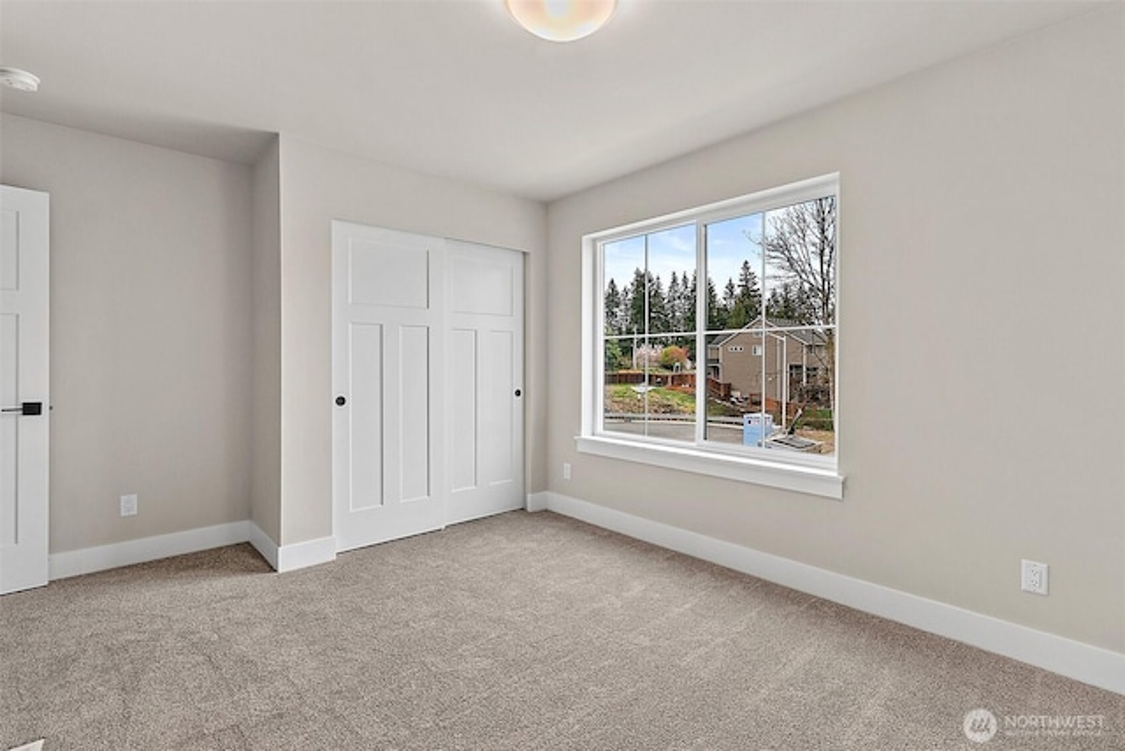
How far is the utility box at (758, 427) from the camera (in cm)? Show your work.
Edges: (758, 412), (758, 446)
True span ≈ 19.9 cm
Span in the image = 446 - 412 = 34 px
Focal length ≈ 570 px
Distance from the camera = focal length * true span / span in the image = 570 * 19.9 / 34 = 333.6 cm
